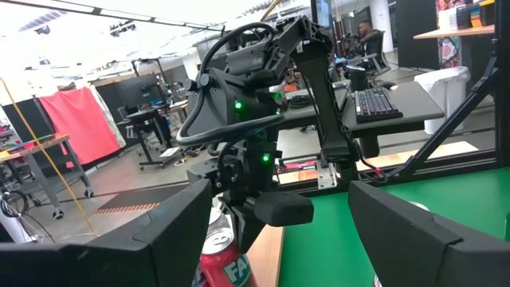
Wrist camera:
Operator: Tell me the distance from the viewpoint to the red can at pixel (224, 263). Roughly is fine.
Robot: 34 cm.
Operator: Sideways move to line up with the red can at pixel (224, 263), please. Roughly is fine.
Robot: Left by 5 cm.
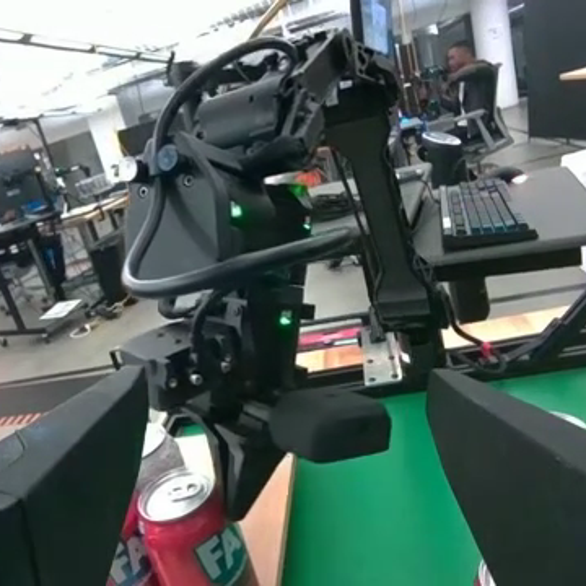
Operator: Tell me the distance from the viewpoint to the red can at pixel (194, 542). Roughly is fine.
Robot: 33 cm.
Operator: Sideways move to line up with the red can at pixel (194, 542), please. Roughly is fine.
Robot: Left by 4 cm.
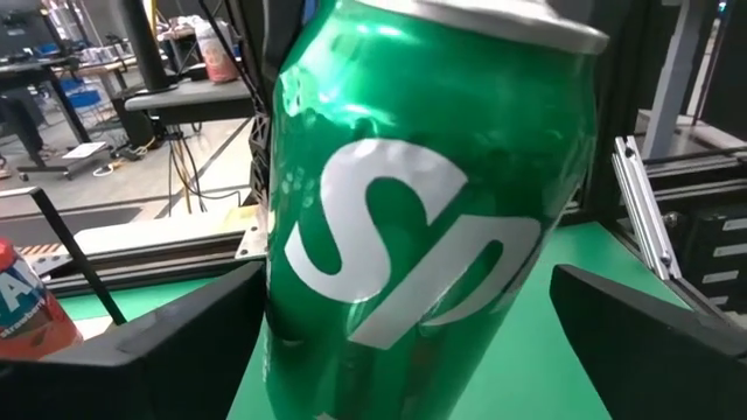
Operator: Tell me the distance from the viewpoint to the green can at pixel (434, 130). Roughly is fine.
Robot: 6 cm.
